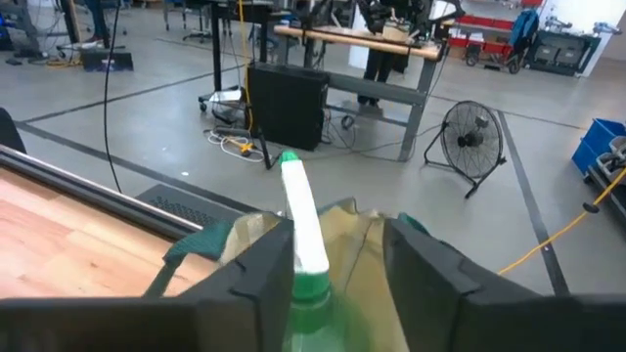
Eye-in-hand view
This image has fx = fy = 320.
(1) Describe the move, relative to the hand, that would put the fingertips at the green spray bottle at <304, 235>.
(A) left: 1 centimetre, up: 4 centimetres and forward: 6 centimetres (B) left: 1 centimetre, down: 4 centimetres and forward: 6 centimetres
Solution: (B) left: 1 centimetre, down: 4 centimetres and forward: 6 centimetres
